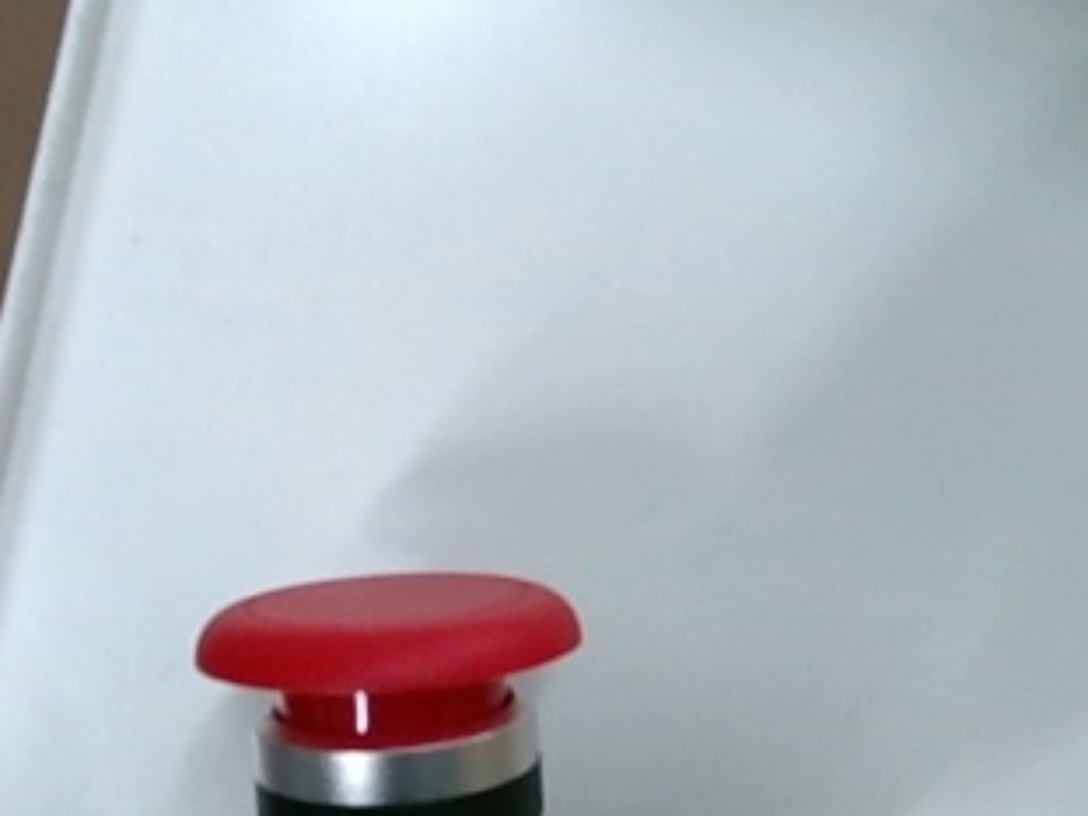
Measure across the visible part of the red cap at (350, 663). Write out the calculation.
Physical size ≈ 3.5 cm
Opposite edges: (205, 672), (568, 650)
Size in the image = √((568 - 205)² + (672 - 650)²) = 364 px
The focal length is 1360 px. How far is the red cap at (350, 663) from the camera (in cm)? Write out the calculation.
Depth = focal length · physical size / size in the image = 1360 · 3.5 / 364 = 13.1 cm
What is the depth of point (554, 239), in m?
0.174
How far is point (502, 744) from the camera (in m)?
0.130
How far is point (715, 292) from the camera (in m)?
0.176
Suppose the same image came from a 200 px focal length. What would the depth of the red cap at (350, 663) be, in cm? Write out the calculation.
Depth = focal length · physical size / size in the image = 200 · 3.5 / 364 = 1.9 cm
